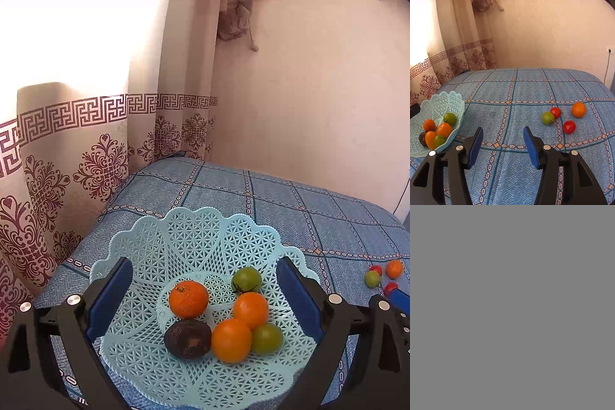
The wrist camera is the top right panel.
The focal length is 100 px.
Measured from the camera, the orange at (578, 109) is 18.9 centimeters away.
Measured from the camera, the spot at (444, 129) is 16.7 centimeters away.
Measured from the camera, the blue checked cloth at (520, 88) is 31.4 centimeters away.
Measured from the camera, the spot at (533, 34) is 81.6 centimeters away.
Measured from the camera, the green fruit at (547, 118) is 19.1 centimeters away.
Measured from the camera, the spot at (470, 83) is 37.7 centimeters away.
